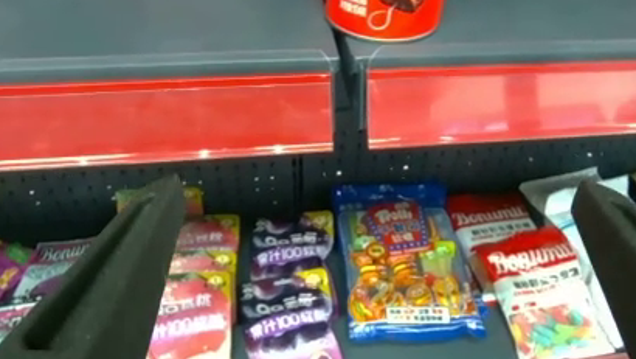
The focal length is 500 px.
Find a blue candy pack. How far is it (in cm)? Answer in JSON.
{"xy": [411, 303], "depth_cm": 60.4}
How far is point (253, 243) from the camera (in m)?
0.675
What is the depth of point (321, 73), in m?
0.247
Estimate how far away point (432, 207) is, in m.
0.705
